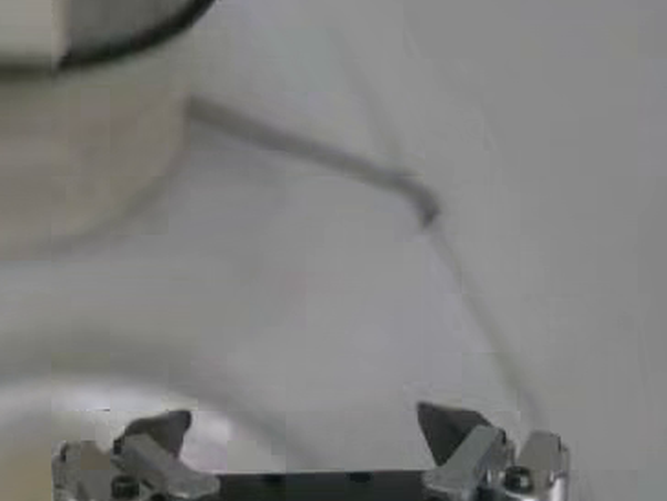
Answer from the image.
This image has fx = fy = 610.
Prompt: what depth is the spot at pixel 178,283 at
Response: Somewhere near 38 cm.

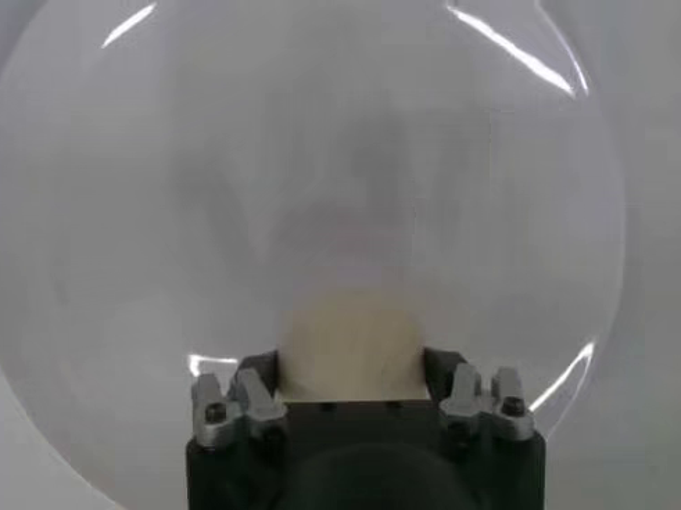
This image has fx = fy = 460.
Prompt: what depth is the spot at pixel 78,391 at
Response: Somewhere near 23 cm.

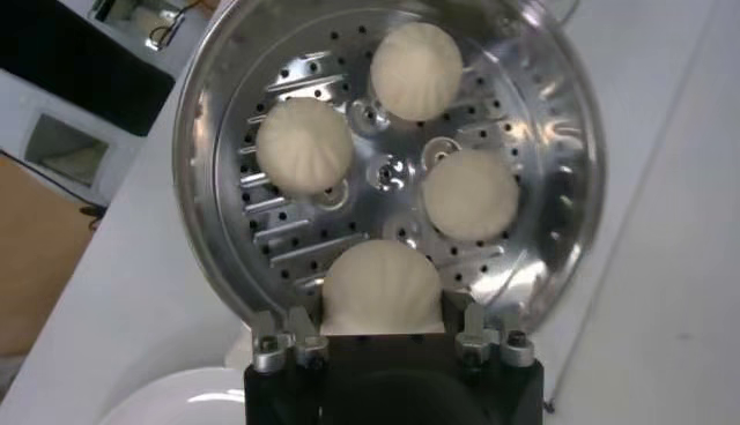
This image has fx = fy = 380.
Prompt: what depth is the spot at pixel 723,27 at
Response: Somewhere near 54 cm.

